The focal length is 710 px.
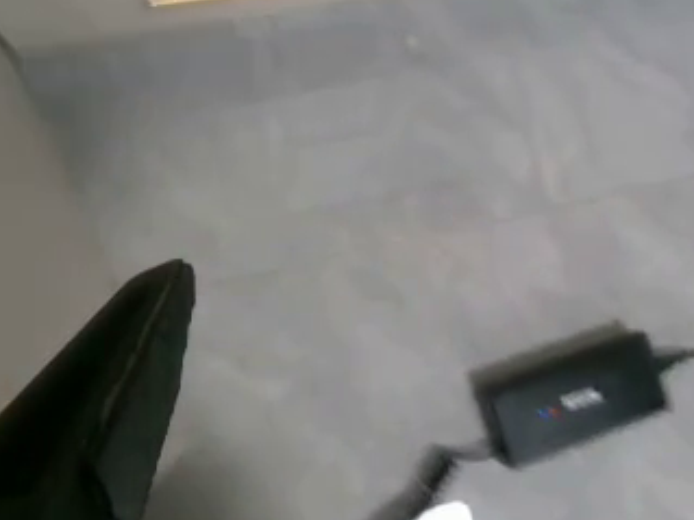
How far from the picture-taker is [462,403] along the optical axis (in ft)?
2.57

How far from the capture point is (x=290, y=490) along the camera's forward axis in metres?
0.75

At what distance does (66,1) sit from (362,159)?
1.083 ft

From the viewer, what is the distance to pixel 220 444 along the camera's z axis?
75.3cm

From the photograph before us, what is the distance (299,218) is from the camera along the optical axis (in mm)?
800

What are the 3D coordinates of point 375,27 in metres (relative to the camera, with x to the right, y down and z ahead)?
(0.035, -0.271, 0.846)

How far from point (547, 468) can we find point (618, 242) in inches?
11.14

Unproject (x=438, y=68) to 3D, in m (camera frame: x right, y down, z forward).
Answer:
(0.110, -0.226, 0.849)

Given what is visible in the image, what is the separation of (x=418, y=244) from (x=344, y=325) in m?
0.12

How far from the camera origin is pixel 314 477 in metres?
0.76

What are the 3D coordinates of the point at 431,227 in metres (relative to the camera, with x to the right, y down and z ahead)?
(0.098, -0.037, 0.812)

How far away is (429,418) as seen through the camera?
0.78 m

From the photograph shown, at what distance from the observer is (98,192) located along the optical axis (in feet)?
2.58

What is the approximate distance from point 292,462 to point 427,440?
0.15 meters

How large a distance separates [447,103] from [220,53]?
0.26 metres

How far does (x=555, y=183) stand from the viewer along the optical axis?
83.7 cm

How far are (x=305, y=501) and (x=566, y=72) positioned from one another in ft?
1.95

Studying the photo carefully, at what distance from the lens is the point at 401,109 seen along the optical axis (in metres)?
0.84
